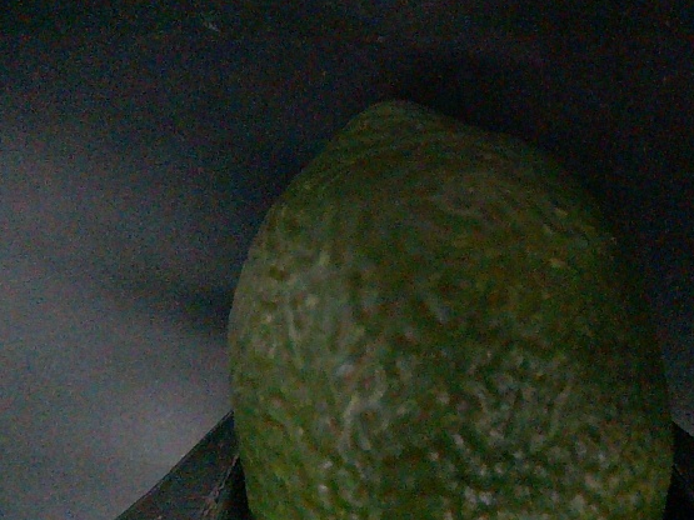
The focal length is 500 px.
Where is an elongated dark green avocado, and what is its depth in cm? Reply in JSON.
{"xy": [452, 389], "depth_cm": 5.3}
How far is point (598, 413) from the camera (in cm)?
5.8
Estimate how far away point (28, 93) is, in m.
0.10
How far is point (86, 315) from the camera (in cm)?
10.6
